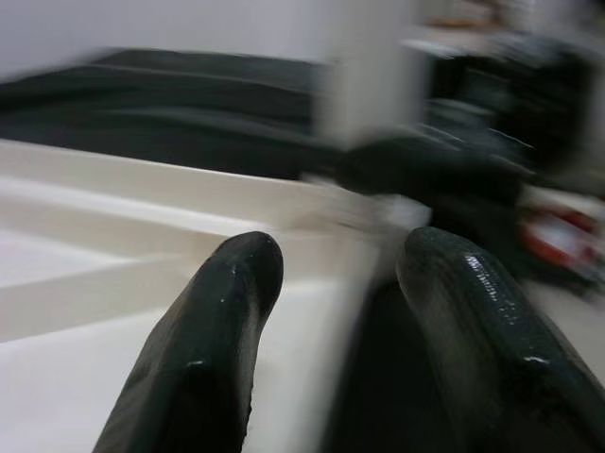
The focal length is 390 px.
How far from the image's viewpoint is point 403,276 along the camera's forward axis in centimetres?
9.7

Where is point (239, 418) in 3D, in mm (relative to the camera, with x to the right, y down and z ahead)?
(-11, 33, 63)

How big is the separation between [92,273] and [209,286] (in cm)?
14.5

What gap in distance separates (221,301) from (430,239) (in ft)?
0.156

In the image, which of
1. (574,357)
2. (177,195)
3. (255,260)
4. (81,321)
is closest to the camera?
(574,357)

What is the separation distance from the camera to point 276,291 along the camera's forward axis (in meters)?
0.093

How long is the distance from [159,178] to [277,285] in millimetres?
140

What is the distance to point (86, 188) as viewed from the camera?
0.713 ft

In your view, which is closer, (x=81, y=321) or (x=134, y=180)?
(x=81, y=321)

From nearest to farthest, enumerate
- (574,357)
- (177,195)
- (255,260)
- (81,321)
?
(574,357)
(255,260)
(81,321)
(177,195)

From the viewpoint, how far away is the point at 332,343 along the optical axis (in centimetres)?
15.7

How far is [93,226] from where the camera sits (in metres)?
0.206

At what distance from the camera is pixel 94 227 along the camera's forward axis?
0.675 feet

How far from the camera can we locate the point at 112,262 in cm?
19.1

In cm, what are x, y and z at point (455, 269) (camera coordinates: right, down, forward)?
(2.7, 0.9, 7.0)

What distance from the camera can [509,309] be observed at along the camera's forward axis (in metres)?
0.060

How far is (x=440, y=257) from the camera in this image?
0.075 metres

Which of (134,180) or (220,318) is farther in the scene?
(134,180)

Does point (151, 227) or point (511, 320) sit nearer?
point (511, 320)

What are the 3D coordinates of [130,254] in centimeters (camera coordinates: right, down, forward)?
(-9.1, 1.7, 19.7)

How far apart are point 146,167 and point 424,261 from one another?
172 mm

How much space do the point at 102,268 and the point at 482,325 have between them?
0.588ft
